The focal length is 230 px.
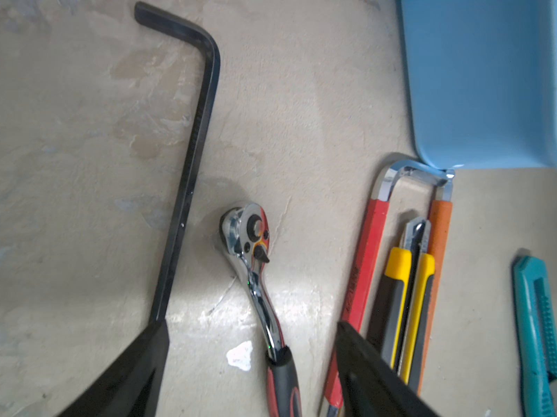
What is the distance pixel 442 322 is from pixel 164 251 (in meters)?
0.210

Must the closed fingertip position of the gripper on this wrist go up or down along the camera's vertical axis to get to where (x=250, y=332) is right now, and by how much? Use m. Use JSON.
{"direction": "down", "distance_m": 0.023}

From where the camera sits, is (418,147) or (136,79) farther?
(418,147)

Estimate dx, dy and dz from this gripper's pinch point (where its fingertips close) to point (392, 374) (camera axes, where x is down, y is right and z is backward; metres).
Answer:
(-0.005, 0.044, 0.023)

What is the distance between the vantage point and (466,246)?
200 millimetres

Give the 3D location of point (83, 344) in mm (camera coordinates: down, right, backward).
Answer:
(67, -102, -112)

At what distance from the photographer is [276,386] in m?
0.132

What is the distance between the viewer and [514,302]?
0.736 feet

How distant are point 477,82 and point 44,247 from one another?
8.91 inches

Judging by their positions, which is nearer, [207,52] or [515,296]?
[207,52]

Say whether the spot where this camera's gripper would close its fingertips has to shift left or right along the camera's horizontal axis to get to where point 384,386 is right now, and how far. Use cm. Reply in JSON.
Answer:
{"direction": "right", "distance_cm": 4.0}

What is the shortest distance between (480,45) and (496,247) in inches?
6.15

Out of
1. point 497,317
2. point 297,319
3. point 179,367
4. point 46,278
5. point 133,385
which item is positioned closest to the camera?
point 133,385

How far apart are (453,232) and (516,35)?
124 mm

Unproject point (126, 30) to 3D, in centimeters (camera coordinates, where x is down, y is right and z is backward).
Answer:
(-8.4, -7.6, -10.6)

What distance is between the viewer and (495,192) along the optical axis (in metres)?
0.206

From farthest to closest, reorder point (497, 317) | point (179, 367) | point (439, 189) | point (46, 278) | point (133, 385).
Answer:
point (497, 317), point (439, 189), point (179, 367), point (46, 278), point (133, 385)

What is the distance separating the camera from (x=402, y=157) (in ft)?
0.564

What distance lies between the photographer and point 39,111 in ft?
0.316

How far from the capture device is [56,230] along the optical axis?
0.338 feet

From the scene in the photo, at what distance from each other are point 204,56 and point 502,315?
0.291 meters

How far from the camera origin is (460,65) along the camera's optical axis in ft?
0.431

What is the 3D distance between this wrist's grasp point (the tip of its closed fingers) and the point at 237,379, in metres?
0.071

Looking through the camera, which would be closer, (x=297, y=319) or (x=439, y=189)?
(x=297, y=319)

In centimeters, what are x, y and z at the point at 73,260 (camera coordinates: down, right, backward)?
(2.5, -10.4, -10.7)

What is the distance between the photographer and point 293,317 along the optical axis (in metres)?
0.153
